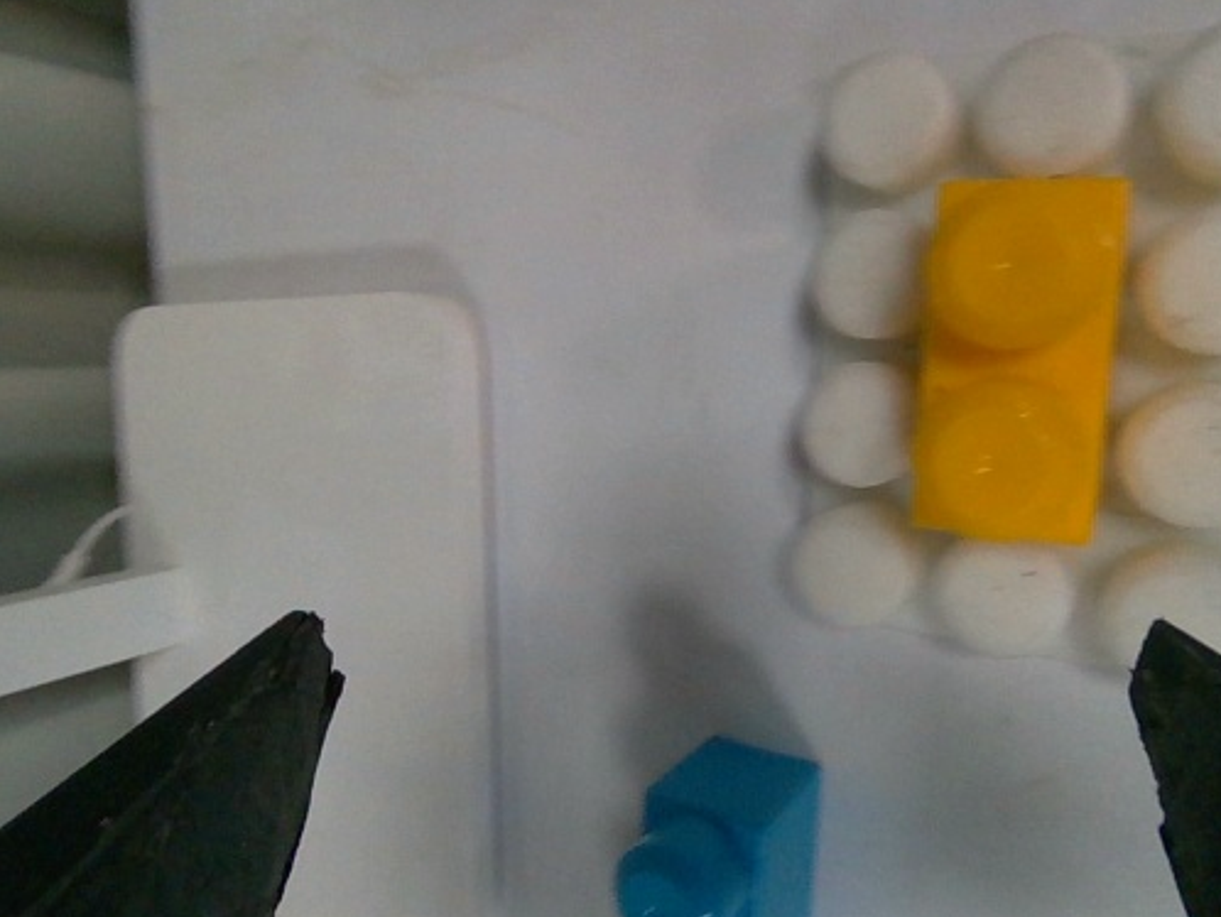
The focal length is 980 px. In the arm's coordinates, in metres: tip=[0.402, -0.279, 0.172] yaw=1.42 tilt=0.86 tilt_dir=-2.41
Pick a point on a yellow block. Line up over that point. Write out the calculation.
Yellow block: pixel (1026, 263)
Going straight down, the gripper lands at: (1115, 557)
Error right in the image ~ -0.010 m
Error up in the image ~ 0.059 m
Image right, in the arm's axes = (cos(yaw), sin(yaw)) = (cos(1.42), sin(1.42)) = (0.150, 0.989)
Image up, in the arm's axes = (-sin(yaw), cos(yaw)) = (-0.989, 0.150)
Move = error right * image right + error up * image up = -0.010 * (0.150, 0.989) + 0.059 * (-0.989, 0.150) = (-0.060, -0.001) m
Target = tip + move = (0.402, -0.279) + (-0.060, -0.001) = (0.342, -0.280) m
Length of the move = sqrt((-0.060)**2 + (-0.001)**2) = 0.060 m
Lined up before moving (within 0.02 m)? 0.060 >= 0.02, so no
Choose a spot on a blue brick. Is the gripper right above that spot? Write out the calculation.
Blue brick: pixel (714, 881)
Going straight down, the gripper lands at: (1115, 557)
Error right in the image ~ -0.072 m
Error up in the image ~ -0.080 m
Image right, in the arm's axes = (cos(yaw), sin(yaw)) = (cos(1.42), sin(1.42)) = (0.150, 0.989)
Image up, in the arm's axes = (-sin(yaw), cos(yaw)) = (-0.989, 0.150)
Move = error right * image right + error up * image up = -0.072 * (0.150, 0.989) + (-0.080) * (-0.989, 0.150) = (0.068, -0.083) m
Target = tip + move = (0.402, -0.279) + (0.068, -0.083) = (0.470, -0.362) m
Length of the move = sqrt(0.068**2 + (-0.083)**2) = 0.107 m
Lined up (within 0.02 m)? 0.107 >= 0.02, so no
